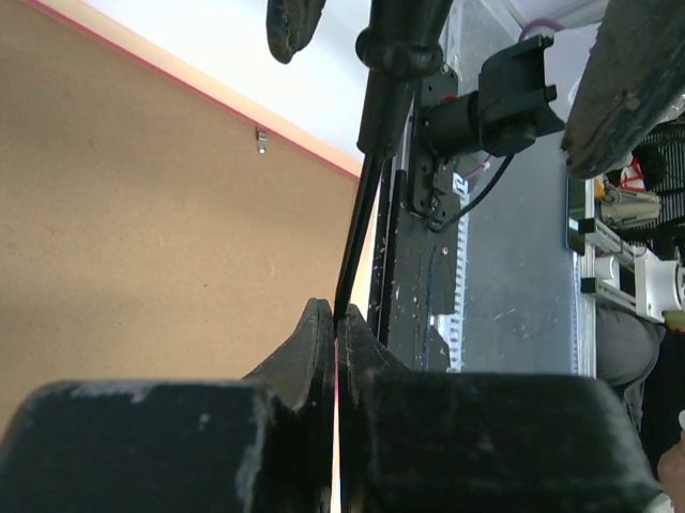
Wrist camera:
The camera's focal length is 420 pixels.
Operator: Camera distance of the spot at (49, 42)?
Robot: 23.4 cm
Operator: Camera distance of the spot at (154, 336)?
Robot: 25.9 cm
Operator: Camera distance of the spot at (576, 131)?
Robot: 8.8 cm
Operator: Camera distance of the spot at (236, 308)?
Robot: 29.9 cm
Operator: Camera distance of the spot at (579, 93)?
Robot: 8.9 cm
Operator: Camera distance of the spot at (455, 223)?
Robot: 50.5 cm
